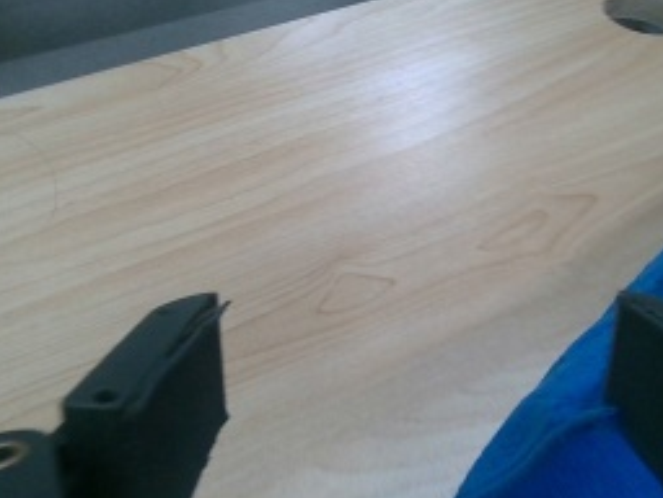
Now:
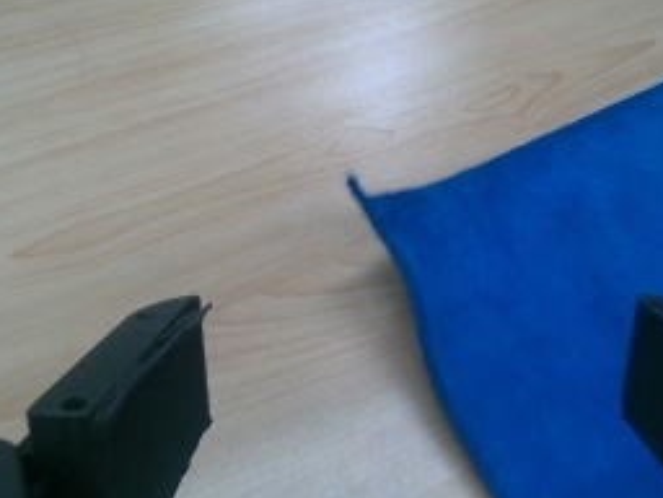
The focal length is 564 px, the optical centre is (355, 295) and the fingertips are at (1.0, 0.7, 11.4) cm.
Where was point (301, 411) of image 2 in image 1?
out of view
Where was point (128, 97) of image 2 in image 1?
[100, 239]
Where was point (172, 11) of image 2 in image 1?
[161, 129]
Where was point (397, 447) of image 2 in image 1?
out of view
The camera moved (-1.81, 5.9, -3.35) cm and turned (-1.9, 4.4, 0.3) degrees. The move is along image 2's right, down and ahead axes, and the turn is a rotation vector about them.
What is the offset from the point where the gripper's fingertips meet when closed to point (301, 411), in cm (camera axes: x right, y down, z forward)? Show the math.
Same point in image 1: out of view, so can't triangulate
Depth: about 17.4 cm
Right of the camera = (x - centre x) * depth / focal length = (301 - 355) * 17.4 / 564 = -1.7 cm
Down from the camera = (y - centre y) * depth / focal length = (411 - 295) * 17.4 / 564 = 3.6 cm
Offset = (right, down, depth) - fingertips = (-1.7, 3.6, 17.4) - (1.0, 0.7, 11.4) = (-2.7, 2.9, 6.0) cm
Would closing now pinch that exact spot? no
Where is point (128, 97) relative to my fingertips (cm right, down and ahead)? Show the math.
Same point in image 1: (100, 239)
Lens distortion: small
With the camera's turn undone = (100, 239) rotated by (1.9, -4.4, -0.3) degrees = (44, 219)
Disparity in y = 219 - 97 = 122 px
Pixels from centre = 219 - 295 = -76 px
Depth = (focal length * move down - pixels from centre * move ahead) / disparity = (564 * 5.9 - (-76) * (-3.35)) / 122 = (3327.6 - 254.6) / 122 = 3073 / 122 = 25.2 cm
Right of the camera = (x - centre x) * depth / focal length = (128 - 355) * 25.2 / 564 = -10.1 cm
Down from the camera = (y - centre y) * depth / focal length = (97 - 295) * 25.2 / 564 = -8.8 cm
Offset = (right, down, depth) - fingertips = (-10.1, -8.8, 25.2) - (1.0, 0.7, 11.4) = (-11.1, -9.5, 13.8) cm
Would closing now pinch that exact spot? no
